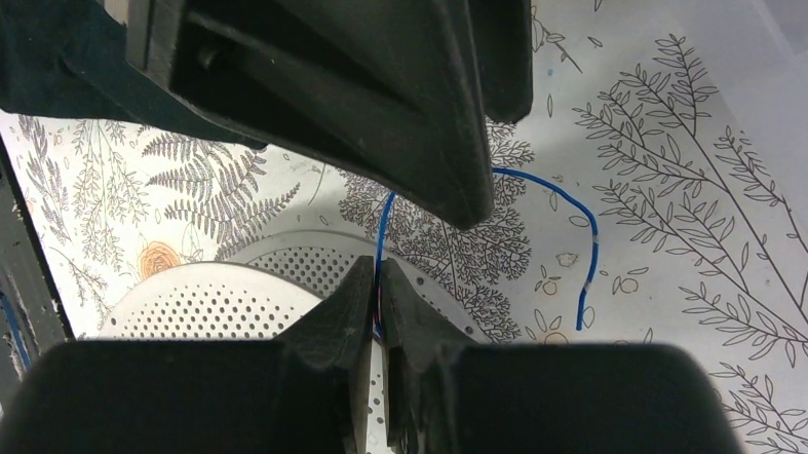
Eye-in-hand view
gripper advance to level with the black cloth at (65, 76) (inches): 5.4
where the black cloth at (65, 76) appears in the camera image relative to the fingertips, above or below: above
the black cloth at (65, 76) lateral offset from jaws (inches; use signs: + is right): -7.0
